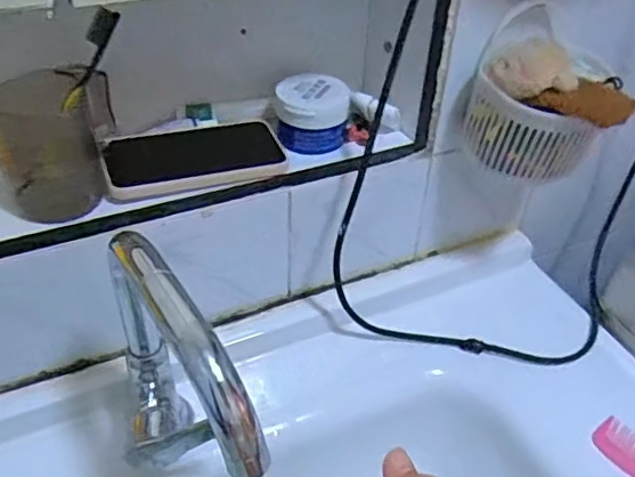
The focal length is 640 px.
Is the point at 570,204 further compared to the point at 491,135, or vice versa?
the point at 570,204

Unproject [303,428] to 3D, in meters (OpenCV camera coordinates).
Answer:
(-0.013, 0.185, 0.621)

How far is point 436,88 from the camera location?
0.571 metres

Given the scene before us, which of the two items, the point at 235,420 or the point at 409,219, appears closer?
the point at 235,420

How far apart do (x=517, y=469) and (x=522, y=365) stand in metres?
0.100

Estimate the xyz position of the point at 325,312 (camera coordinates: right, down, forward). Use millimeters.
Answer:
(8, 75, 645)

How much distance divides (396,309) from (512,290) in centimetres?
14.0

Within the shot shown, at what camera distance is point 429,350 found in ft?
2.075

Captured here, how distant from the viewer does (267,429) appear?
24.18 inches

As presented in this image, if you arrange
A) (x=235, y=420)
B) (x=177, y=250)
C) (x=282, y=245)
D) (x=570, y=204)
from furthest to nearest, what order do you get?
(x=570, y=204) > (x=282, y=245) > (x=177, y=250) > (x=235, y=420)

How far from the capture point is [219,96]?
0.631m

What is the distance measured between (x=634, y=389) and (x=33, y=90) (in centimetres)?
58.8

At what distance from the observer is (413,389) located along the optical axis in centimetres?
62.5

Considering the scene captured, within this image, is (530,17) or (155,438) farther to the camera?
(530,17)

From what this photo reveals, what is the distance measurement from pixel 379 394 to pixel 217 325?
17.3cm

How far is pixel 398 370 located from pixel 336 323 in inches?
3.01

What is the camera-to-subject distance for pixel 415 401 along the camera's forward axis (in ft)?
2.044

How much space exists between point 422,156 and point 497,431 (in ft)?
0.880

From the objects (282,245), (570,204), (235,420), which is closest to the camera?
(235,420)

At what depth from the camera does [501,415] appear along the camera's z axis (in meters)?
0.598

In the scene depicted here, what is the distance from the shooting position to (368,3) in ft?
1.997

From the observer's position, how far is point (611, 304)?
0.659 meters

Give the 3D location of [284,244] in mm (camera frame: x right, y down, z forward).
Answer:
(-32, 6, 607)
